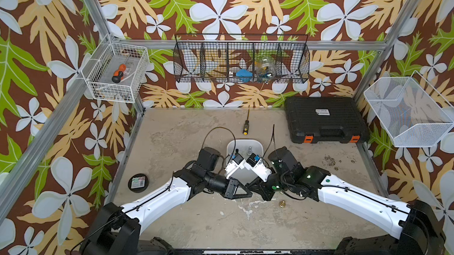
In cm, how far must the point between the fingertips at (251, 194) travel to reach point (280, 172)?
16.3
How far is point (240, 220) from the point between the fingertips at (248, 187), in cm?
17.0
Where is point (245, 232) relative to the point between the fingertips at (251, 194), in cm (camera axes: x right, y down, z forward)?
-1.5, 16.8, 8.7
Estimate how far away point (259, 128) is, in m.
1.13
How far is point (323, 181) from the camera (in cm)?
55.9
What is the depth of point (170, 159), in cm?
102.8
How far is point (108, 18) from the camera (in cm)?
87.9
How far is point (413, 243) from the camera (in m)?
0.40
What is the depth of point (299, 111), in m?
1.12
